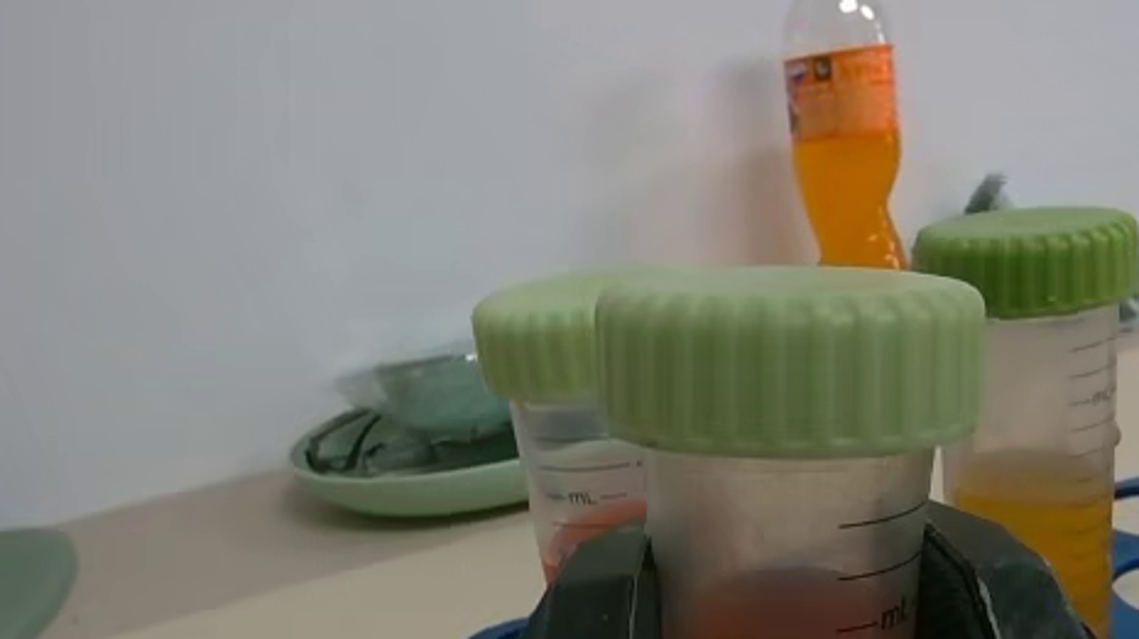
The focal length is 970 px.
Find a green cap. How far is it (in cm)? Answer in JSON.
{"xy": [770, 361], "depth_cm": 7.1}
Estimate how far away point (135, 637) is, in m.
0.350
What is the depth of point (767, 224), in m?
0.631
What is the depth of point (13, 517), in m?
0.490
